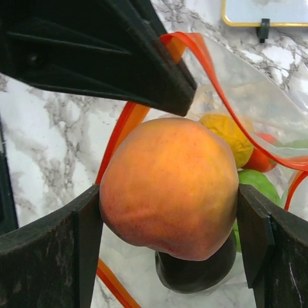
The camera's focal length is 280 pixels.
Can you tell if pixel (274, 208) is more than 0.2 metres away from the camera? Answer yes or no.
no
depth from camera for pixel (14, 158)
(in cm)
~42.8 centimetres
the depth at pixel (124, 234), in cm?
~12.2 centimetres
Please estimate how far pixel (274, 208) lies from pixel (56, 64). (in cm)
~11.5 centimetres
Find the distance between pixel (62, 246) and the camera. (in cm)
~9.0 centimetres
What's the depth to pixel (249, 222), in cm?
~10.8 centimetres
